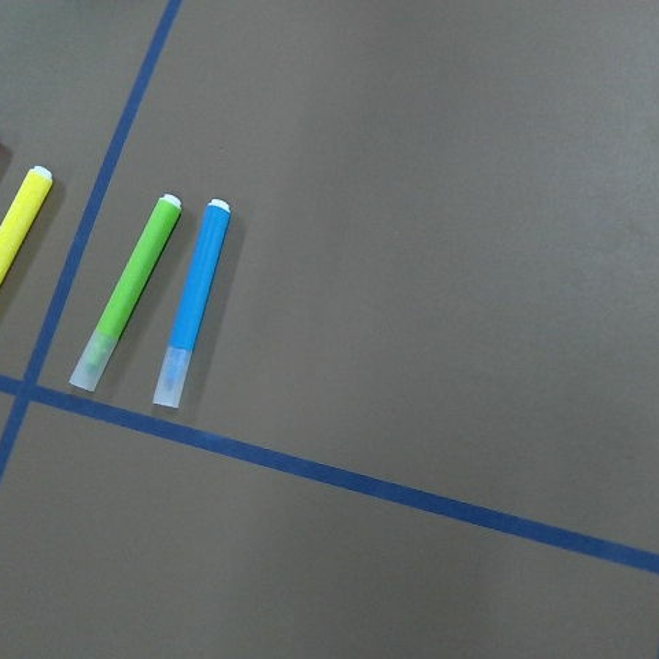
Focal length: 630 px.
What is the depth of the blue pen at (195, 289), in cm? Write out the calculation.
True span ≈ 12.1 cm
Endpoints: (164, 406), (220, 201)
Span in the image = √((220 - 164)² + (406 - 201)²) = 213 px
Distance from the camera = focal length · true span / span in the image = 630 · 12.1 / 213 = 35.8 cm
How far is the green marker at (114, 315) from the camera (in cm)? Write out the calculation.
True span ≈ 12.1 cm
Endpoints: (81, 385), (173, 197)
Span in the image = √((173 - 81)² + (385 - 197)²) = 209 px
Distance from the camera = focal length · true span / span in the image = 630 · 12.1 / 209 = 36.5 cm
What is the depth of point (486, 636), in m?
0.316
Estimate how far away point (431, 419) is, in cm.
34.1
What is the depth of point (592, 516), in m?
0.323
